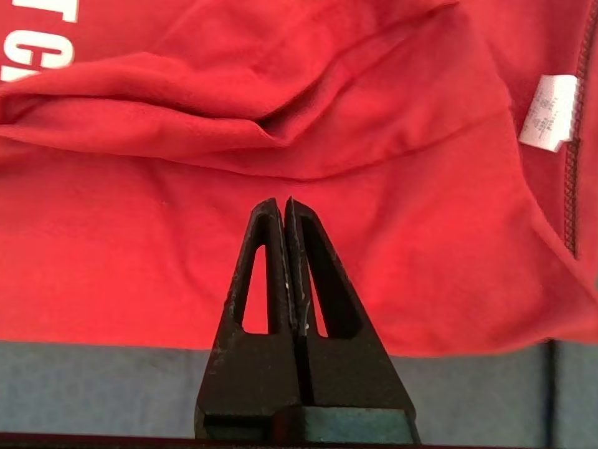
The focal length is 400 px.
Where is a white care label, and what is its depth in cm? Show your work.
Pixel: (546, 113)
Edge pixels: (542, 148), (563, 75)
Size in the image = √((563 − 542)² + (148 − 75)²) = 76 px
Actual size ≈ 2.9 cm
Depth = focal length × actual size / size in the image = 400 × 2.9 / 76 = 15.3 cm
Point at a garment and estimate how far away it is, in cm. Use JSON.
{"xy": [157, 261], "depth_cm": 15.3}
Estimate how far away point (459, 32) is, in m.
0.144
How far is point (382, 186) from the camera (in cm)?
15.0
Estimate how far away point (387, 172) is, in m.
0.149
